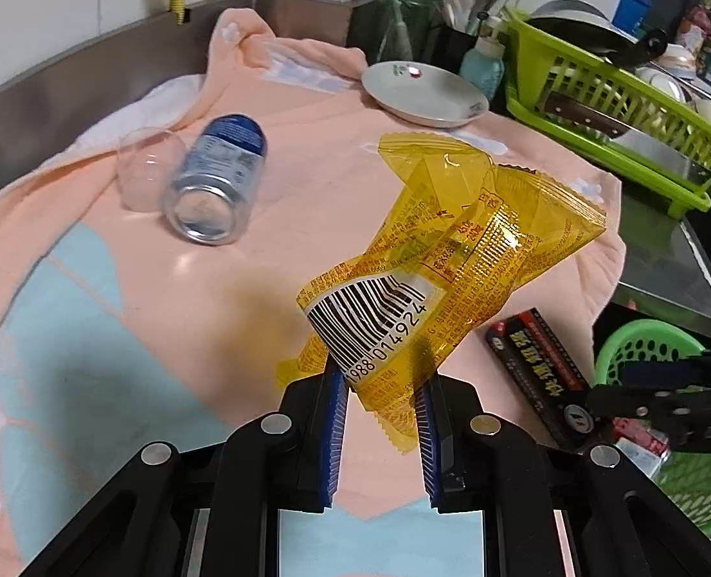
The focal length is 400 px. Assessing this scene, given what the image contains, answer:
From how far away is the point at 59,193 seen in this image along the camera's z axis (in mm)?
261

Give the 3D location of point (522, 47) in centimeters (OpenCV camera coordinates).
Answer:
(21.4, -30.9, 41.1)

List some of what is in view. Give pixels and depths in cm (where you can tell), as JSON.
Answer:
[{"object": "crumpled yellow snack wrapper", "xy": [443, 264], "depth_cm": 9.0}, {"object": "blue-and-silver drink can", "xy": [218, 180], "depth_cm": 24.6}, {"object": "clear plastic cup", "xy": [146, 164]}, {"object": "lime dish rack", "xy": [623, 102], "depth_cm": 39.7}, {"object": "white plate", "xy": [422, 94], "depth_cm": 52.8}, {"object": "peach towel", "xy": [314, 168], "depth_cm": 37.2}]

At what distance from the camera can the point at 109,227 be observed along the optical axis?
27.8 cm

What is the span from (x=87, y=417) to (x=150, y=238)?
0.488 feet

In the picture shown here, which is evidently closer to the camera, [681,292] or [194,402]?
[194,402]

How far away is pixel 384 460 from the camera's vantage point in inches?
8.20

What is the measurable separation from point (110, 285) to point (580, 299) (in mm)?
383

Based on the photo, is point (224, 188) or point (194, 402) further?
point (224, 188)

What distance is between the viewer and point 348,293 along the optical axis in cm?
9.8

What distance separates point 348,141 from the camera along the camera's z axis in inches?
16.30

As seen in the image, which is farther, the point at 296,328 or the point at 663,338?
the point at 663,338

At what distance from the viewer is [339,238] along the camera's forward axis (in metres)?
0.315

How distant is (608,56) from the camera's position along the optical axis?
1.176 ft

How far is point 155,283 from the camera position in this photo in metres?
0.256

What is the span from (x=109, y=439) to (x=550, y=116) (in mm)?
577

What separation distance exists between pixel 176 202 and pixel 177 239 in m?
0.041

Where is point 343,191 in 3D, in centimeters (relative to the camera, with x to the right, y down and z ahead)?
(-1.1, -8.8, 35.5)
